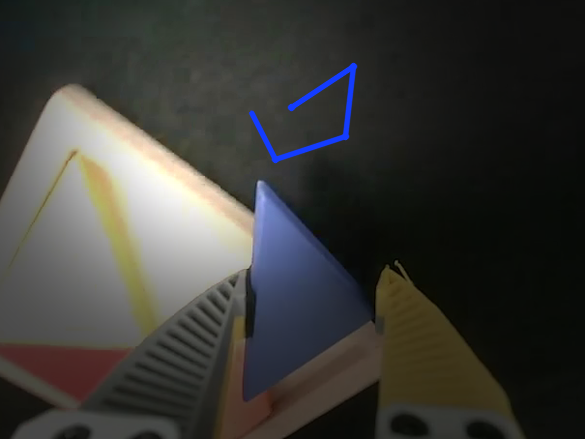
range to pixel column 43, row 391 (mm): 177
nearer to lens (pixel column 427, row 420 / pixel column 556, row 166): pixel column 427, row 420
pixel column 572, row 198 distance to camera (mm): 113
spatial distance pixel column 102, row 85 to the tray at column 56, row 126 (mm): 18
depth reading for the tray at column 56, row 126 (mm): 117
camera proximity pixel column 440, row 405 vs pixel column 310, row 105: pixel column 440, row 405
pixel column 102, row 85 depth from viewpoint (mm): 111
